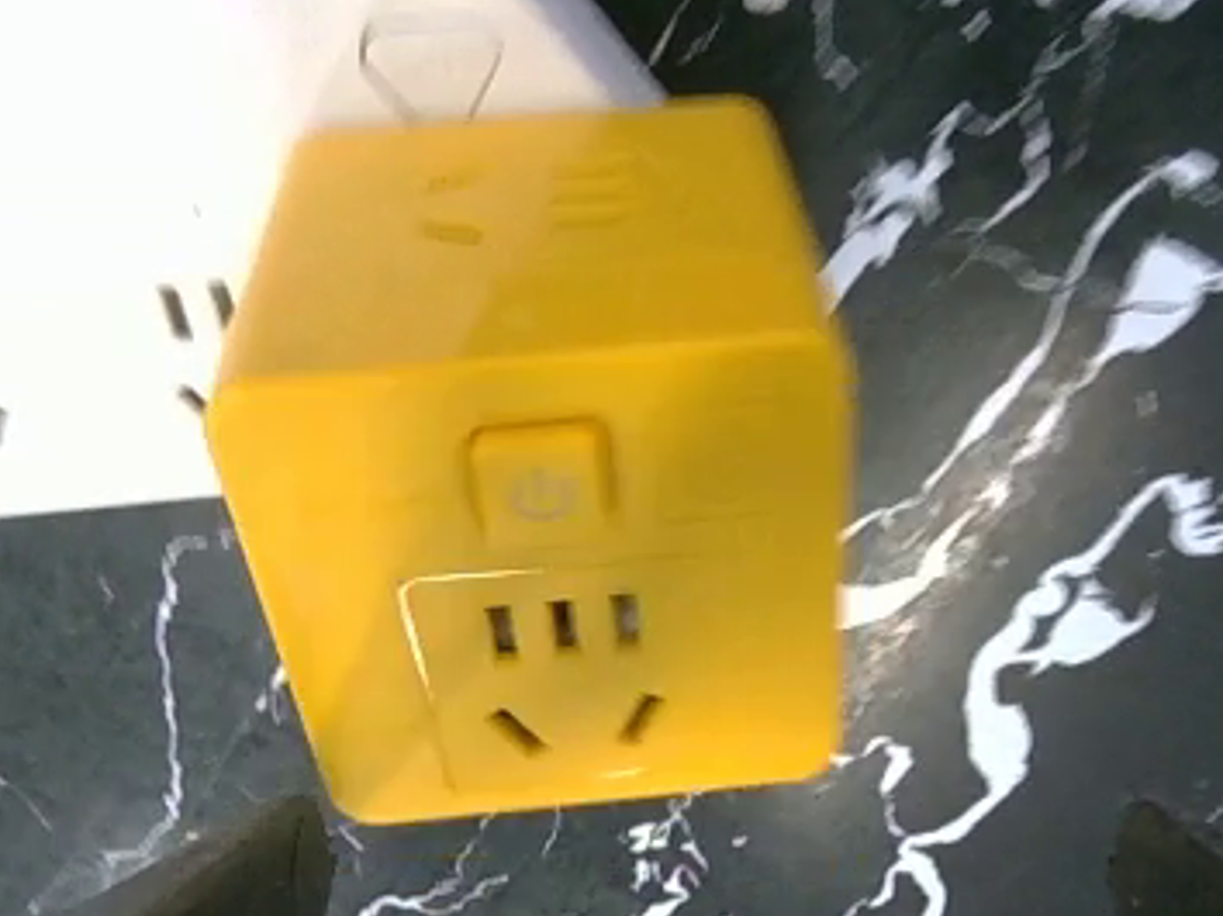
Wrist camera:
Suppose someone exchanges the positions of the yellow cube adapter and the white triangular power strip; where would the yellow cube adapter sit relative to the white triangular power strip in the photo, left or right?
Answer: Left.
Wedging a spacer between the white triangular power strip and the yellow cube adapter, should it be placed just right or left of the yellow cube adapter in the image?
Answer: Left.
